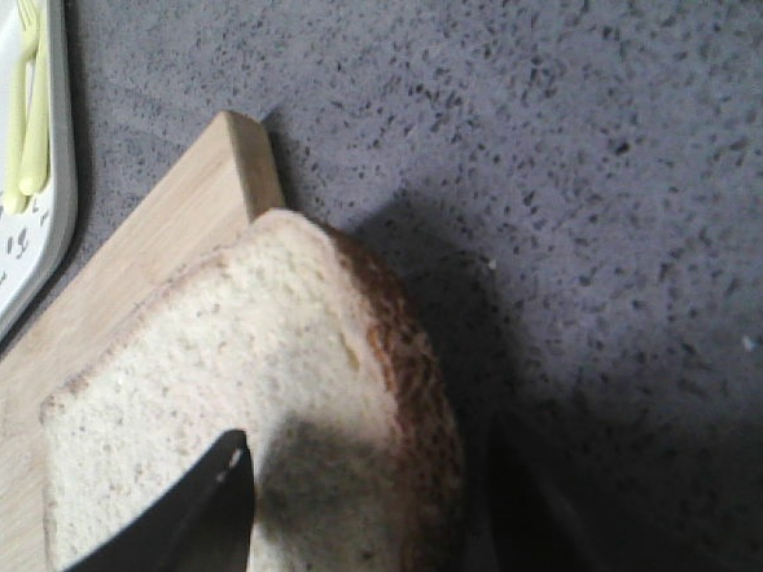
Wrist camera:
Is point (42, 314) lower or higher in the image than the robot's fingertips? Point (42, 314) is higher in the image.
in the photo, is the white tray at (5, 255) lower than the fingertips No.
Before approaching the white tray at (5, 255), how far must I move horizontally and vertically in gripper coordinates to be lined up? The sideways and vertical offset from the gripper's axis to the white tray at (5, 255) is 20.9 centimetres left and 3.7 centimetres down.
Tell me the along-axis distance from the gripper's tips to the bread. In the gripper's forward direction, the gap from the tips to the bread measures 2.2 centimetres.
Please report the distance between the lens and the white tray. The white tray appears at a camera distance of 36.8 centimetres.
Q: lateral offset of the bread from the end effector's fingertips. The left/right displacement of the bread relative to the tool tip is 1.9 centimetres left.
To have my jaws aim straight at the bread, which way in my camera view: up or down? In this camera frame, the fingers aim at the bread once they move up.
